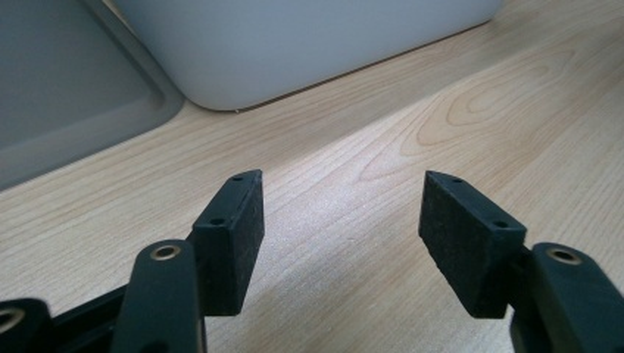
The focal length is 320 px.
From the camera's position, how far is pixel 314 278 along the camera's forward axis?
120 millimetres

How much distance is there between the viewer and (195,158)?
15.3 cm

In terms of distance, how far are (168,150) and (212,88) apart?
0.037 metres

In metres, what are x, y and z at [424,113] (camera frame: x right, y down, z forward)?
(0.069, -0.037, 0.192)

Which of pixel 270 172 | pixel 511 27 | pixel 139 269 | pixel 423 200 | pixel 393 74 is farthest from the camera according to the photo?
pixel 511 27

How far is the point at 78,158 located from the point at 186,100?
6.0 cm

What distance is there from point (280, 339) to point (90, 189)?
0.103 metres

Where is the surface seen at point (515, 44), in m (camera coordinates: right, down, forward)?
(0.171, -0.109, 0.263)

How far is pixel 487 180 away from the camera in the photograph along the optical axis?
0.161 m

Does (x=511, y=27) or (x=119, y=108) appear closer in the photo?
(x=119, y=108)

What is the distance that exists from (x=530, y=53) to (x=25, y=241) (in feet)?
1.118

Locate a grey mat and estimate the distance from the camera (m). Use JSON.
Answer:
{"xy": [66, 94], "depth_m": 0.169}

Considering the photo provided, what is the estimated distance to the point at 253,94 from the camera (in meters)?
0.170

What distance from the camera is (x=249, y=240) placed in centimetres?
8.3

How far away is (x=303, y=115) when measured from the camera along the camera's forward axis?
180mm

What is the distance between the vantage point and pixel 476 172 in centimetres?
16.4

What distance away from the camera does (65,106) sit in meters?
0.164

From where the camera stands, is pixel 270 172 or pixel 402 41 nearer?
pixel 270 172
